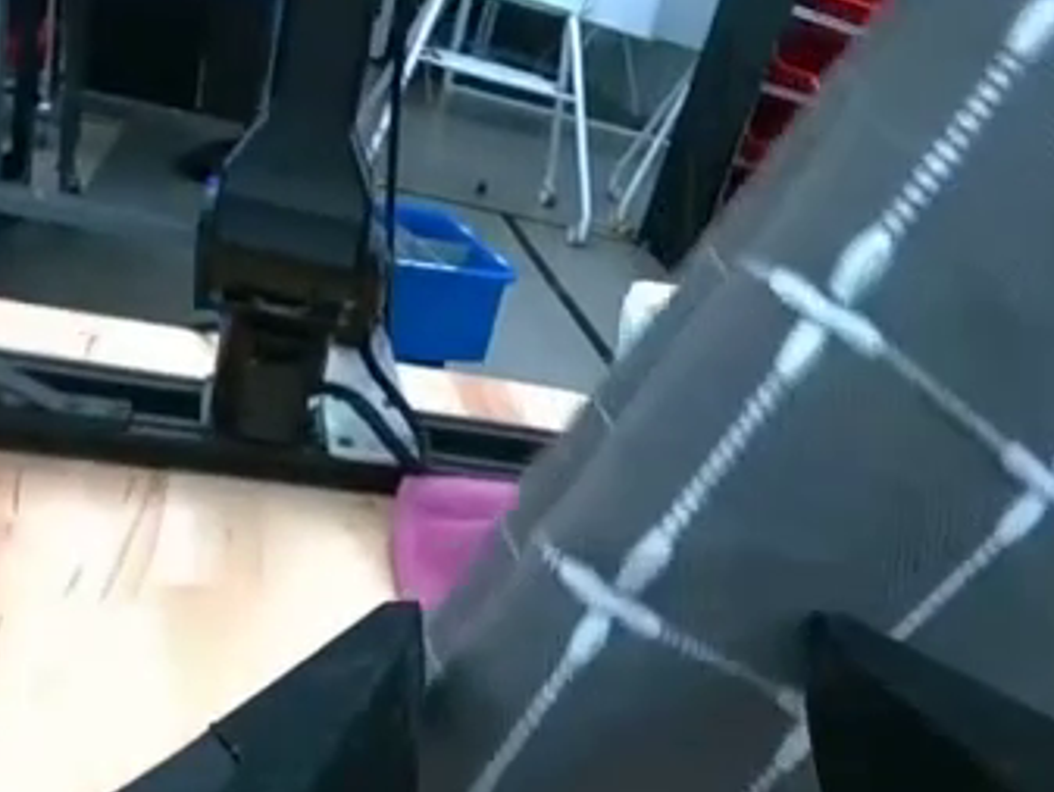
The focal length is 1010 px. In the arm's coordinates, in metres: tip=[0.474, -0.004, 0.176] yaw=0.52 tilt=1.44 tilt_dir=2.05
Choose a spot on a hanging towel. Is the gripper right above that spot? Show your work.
Hanging towel: pixel (927, 446)
Where the gripper would land: (623, 648)
Offset right in the image: about 0.023 m
Offset up in the image: about 0.003 m
Image right, in the arm's axes = (cos(yaw), sin(yaw)) = (cos(0.52), sin(0.52)) = (0.868, 0.497)
Image up, in the arm's axes = (-sin(yaw), cos(yaw)) = (-0.497, 0.868)
Move = offset right * image right + offset up * image up = 0.023 * (0.868, 0.497) + 0.003 * (-0.497, 0.868) = (0.018, 0.014) m
Target = tip + move = (0.474, -0.004) + (0.018, 0.014) = (0.492, 0.010) m
Distance to move = sqrt(0.018^2 + 0.014^2) = 0.023 m
Lined up (within 0.02 m)? 0.023 >= 0.02, so no
